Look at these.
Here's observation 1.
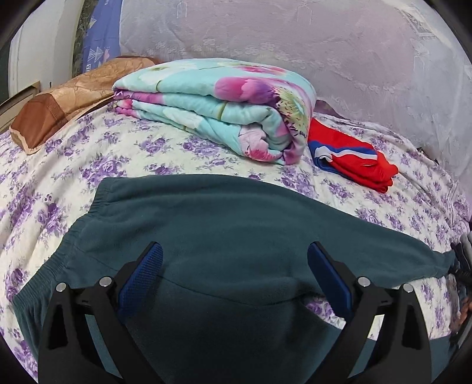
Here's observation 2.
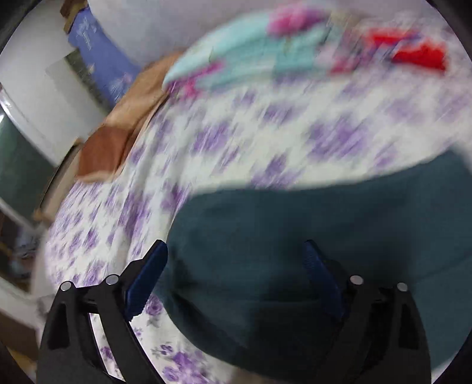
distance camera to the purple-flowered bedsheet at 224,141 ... 9 in
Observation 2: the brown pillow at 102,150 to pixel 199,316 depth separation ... 10 in
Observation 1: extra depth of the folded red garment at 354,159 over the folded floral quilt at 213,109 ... 3 in
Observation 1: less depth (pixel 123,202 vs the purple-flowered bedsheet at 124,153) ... pixel 123,202
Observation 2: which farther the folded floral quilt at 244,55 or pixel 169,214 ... the folded floral quilt at 244,55
